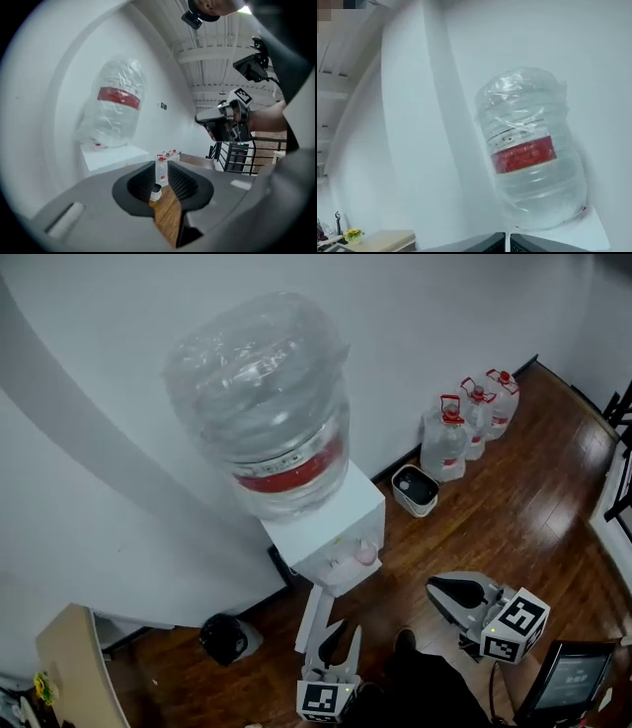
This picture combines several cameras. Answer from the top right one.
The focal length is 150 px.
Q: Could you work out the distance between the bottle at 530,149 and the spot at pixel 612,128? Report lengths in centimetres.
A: around 51.3 centimetres
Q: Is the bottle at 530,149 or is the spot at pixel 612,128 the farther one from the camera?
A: the spot at pixel 612,128
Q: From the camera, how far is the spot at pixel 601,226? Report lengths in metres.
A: around 0.249 metres
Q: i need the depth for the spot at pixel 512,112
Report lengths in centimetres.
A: around 38.9 centimetres
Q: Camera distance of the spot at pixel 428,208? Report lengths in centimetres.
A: around 77.9 centimetres
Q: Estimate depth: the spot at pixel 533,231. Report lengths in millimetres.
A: around 342 millimetres
